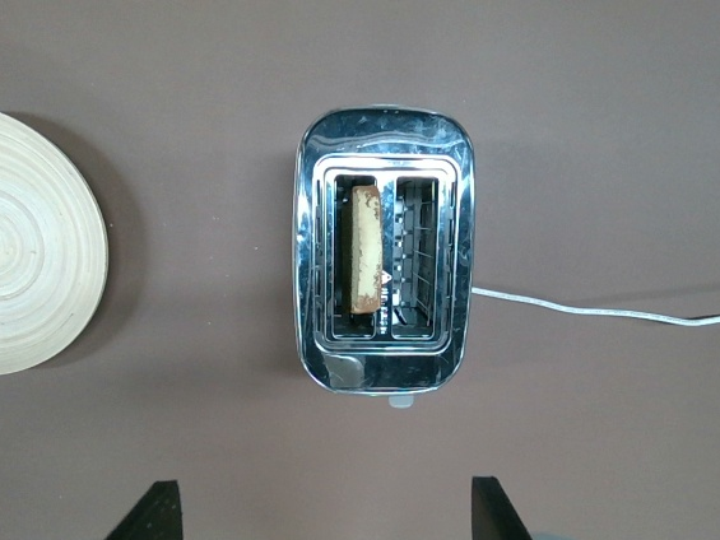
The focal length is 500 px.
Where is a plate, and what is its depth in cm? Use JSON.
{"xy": [19, 241], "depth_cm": 57.1}
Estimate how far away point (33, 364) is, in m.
0.57
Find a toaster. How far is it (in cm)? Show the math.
Position in the image: (381, 248)
Endpoints: (383, 106), (383, 394)
Size in the image = 394 − 106 = 288 px
Actual size ≈ 24.4 cm
Depth = focal length × actual size ÷ size in the image = 500 × 24.4 ÷ 288 = 42.4 cm
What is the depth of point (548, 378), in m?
0.63
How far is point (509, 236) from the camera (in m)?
0.60
